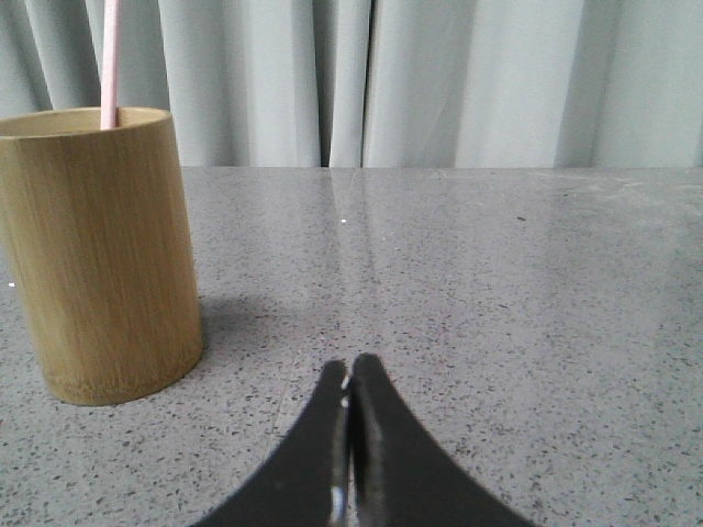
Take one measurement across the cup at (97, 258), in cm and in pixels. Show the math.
Actual size ~ 14.9 cm
Endpoints: (77, 109), (118, 402)
Apparent size = sqrt((118 - 77)**2 + (402 - 109)**2) = 296 px
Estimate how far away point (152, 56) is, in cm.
68.7
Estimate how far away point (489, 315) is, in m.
0.332
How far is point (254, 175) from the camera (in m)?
0.654
